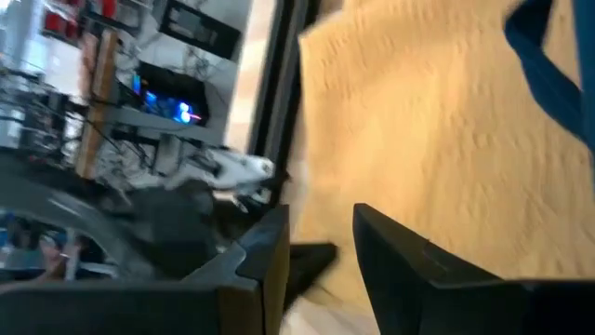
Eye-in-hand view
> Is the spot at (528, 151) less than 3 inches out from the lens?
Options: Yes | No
No
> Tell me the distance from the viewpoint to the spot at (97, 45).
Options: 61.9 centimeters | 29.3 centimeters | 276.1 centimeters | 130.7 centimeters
130.7 centimeters
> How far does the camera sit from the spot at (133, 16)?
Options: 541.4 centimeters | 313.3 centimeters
313.3 centimeters
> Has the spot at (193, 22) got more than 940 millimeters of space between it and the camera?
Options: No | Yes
Yes
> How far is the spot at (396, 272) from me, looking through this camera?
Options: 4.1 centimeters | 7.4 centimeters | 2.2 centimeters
7.4 centimeters
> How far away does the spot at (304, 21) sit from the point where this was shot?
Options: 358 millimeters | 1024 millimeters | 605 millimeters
358 millimeters
